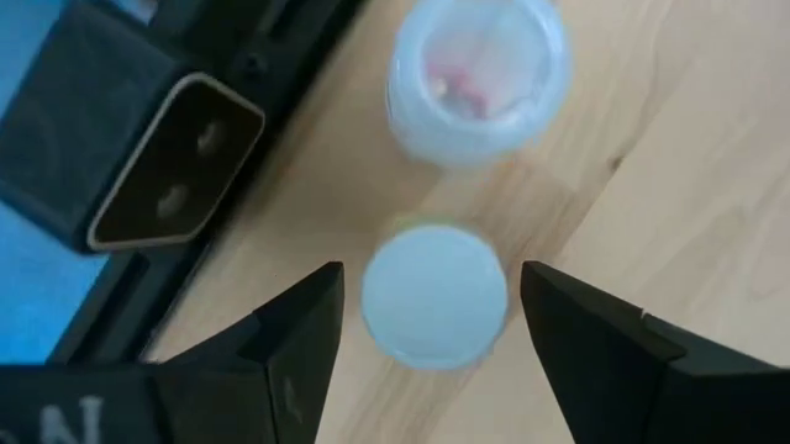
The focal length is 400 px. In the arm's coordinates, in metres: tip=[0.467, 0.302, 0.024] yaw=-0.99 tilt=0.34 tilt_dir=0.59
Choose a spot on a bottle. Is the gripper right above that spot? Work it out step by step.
Bottle: pixel (435, 296)
Spot straight below the gripper: (429, 287)
Offset right in the picture ≈ -0.002 m
Offset up in the picture ≈ 0.005 m, after correcting for the viewing angle (in raw pixels, the point is below the landing spot)
Picture right, in the arm's axes = (cos(yaw), sin(yaw)) = (cos(-0.99), sin(-0.99)) = (0.549, -0.836)
Picture up, in the arm's axes = (-sin(yaw), cos(yaw)) = (0.836, 0.549)
Move = offset right × picture right + offset up × picture up = -0.002 × (0.549, -0.836) + 0.005 × (0.836, 0.549) = (0.003, 0.004) m
Target = tip + move = (0.467, 0.302) + (0.003, 0.004) = (0.470, 0.306) m
Length of the move = √(0.003² + 0.004²) = 0.005 m
Lined up (within 0.02 m)? 0.005 < 0.02, so yes
